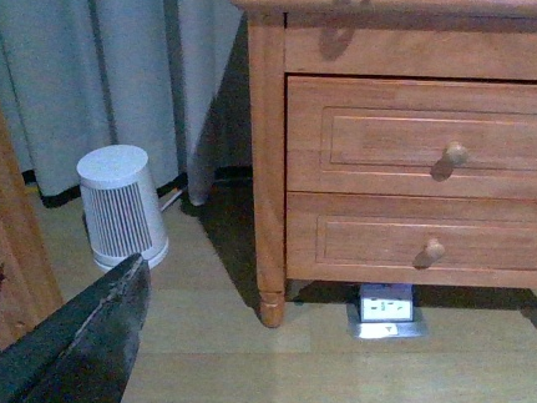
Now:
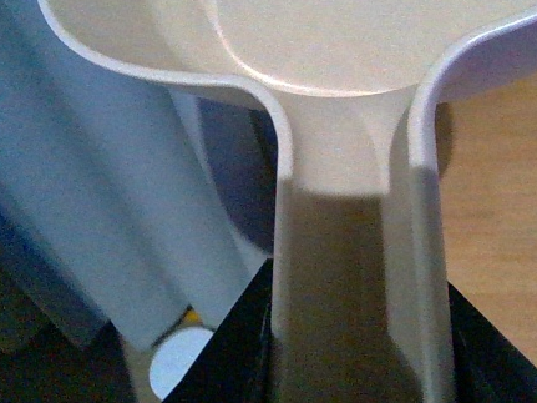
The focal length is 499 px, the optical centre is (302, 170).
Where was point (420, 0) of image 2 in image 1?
out of view
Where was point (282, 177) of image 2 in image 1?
moved
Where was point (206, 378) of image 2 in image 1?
on the gripper
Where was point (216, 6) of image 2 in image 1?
out of view
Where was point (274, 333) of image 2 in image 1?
on the gripper
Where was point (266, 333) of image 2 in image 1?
on the gripper
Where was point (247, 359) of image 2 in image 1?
on the gripper
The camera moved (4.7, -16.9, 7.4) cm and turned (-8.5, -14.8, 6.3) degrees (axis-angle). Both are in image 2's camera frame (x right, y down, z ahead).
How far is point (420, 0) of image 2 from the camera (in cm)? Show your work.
In image 1: out of view, so can't triangulate
Depth ≈ 16.9 cm
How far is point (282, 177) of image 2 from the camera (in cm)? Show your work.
In image 1: it moved, so can't triangulate
Depth ≈ 8.8 cm
